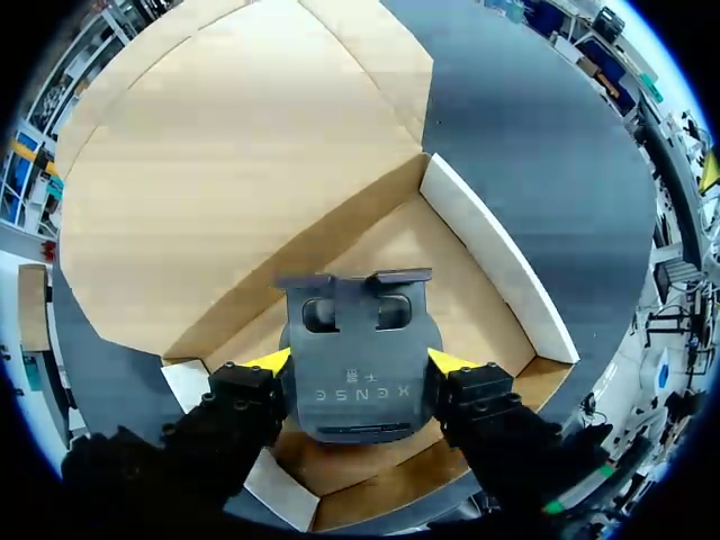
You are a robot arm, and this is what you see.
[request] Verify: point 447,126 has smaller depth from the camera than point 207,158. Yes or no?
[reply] No.
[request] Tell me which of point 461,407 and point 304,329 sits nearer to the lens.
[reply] Point 461,407.
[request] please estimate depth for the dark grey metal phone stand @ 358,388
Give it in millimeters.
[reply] About 88 millimetres.
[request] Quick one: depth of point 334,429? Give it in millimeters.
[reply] About 87 millimetres.
